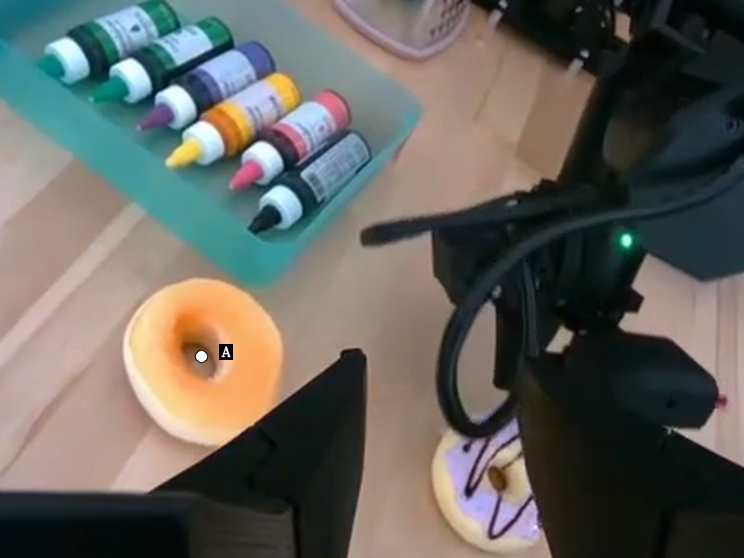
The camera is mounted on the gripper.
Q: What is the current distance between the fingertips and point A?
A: approx. 10.3 in
